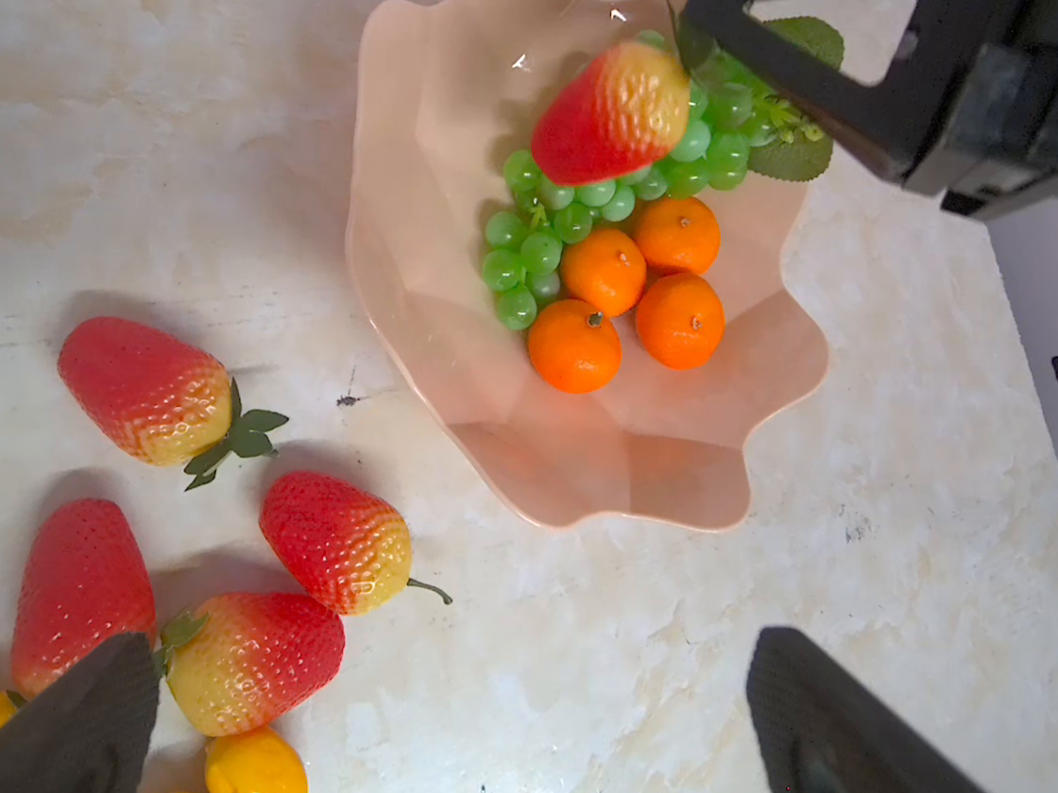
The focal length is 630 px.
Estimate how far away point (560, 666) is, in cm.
28.4
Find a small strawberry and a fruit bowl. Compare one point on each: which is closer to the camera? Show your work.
Small strawberry: pixel (251, 649), depth ≈ 20.7 cm
Fruit bowl: pixel (636, 448), depth ≈ 28.6 cm
Comparison: 20.7 < 28.6
Answer: small strawberry
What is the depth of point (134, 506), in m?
0.226
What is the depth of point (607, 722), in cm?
28.8
